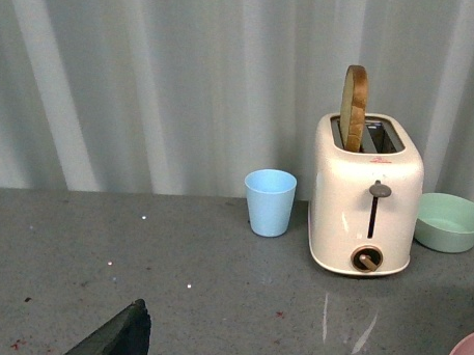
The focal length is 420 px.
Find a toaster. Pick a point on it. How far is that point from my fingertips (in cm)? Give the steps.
Where the fingertips would meet: at (317, 315), depth ≈ 10.2 cm
Toaster: at (368, 190), depth ≈ 48.5 cm
Ahead = object depth - fingertip depth = 48.5 - 10.2 = 38.3 cm
Right of the fingertips ≈ 9.3 cm
Down from the fingertips ≈ -6.5 cm
Total distance = √(ahead² + right² + down²) = √(38.3² + 9.3² + (-6.5)²) = 39.9 cm
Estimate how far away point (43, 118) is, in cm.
69.4
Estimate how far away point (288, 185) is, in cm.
63.8
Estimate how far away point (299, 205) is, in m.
0.741
